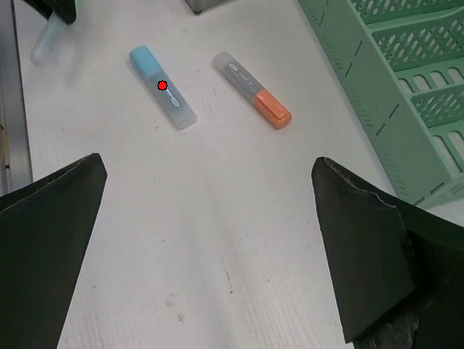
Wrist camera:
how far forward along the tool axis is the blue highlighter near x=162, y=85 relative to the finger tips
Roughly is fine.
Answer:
9 inches
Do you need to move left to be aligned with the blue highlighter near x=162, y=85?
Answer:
Yes
